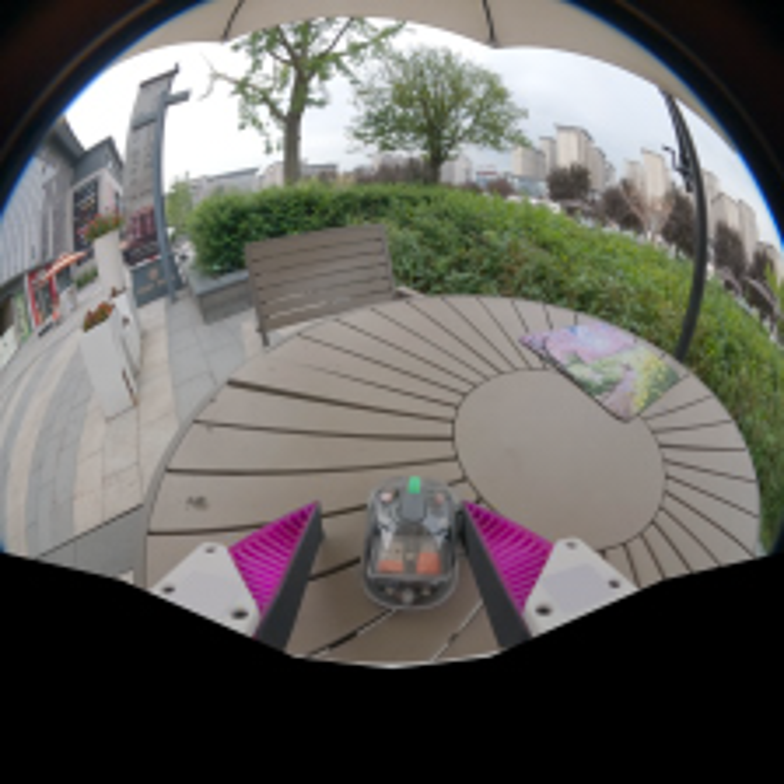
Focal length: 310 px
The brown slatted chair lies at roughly 36.3 in from the camera.
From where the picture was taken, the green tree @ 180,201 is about 125.8 in away.
